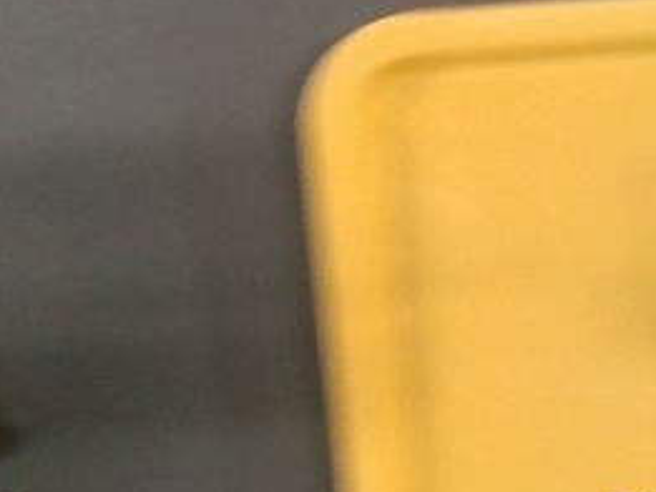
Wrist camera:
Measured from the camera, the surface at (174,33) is 35.8 cm away.
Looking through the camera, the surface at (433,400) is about 39.6 cm away.
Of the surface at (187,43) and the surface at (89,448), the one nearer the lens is the surface at (187,43).
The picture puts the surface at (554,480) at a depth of 40.6 cm.
